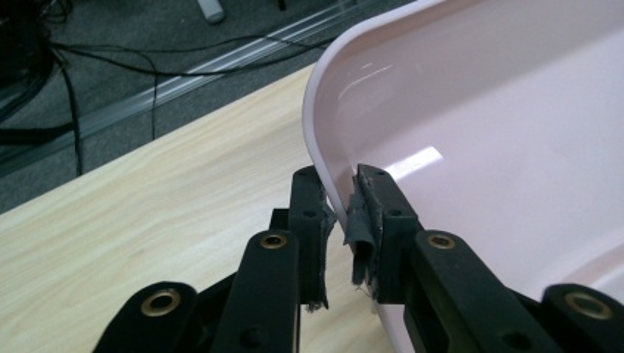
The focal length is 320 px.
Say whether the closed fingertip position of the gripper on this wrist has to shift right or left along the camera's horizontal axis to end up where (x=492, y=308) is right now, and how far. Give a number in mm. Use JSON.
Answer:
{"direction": "right", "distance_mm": 20}

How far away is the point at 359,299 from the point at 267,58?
1.04m

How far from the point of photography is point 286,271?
6.4 cm

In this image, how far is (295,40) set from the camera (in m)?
1.15

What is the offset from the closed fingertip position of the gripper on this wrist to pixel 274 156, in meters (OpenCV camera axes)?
(-0.045, -0.025, 0.191)

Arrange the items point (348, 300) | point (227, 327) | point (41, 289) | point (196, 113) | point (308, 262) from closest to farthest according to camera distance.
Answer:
1. point (227, 327)
2. point (308, 262)
3. point (348, 300)
4. point (41, 289)
5. point (196, 113)

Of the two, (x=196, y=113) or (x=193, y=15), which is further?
(x=193, y=15)

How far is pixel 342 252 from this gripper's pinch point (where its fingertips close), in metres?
0.17

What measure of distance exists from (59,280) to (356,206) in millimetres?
316

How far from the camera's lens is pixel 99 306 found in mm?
272

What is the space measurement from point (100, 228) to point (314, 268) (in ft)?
0.96

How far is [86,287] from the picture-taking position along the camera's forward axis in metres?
0.28

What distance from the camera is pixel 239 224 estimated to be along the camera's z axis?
0.28 metres

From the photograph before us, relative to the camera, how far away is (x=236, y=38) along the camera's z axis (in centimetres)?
117.4

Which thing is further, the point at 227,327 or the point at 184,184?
the point at 184,184

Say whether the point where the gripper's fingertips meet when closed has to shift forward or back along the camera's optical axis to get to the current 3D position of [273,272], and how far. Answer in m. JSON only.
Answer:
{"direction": "back", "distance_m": 0.049}

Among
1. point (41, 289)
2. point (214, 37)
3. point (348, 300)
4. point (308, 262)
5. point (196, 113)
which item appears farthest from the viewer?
point (214, 37)

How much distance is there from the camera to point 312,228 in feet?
0.26

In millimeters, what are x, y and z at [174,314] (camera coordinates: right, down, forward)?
(-24, 25, 56)

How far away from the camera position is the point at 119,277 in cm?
27.9

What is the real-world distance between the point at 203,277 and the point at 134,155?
0.14 m

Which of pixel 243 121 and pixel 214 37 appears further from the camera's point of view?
pixel 214 37

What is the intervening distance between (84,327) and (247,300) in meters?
0.30

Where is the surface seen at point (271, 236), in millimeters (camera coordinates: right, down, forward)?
(-9, 14, 74)

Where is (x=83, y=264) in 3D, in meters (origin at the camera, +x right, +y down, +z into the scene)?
(-0.206, 0.080, 0.286)

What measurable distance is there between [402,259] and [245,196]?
0.750ft

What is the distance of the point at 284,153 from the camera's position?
0.30 m
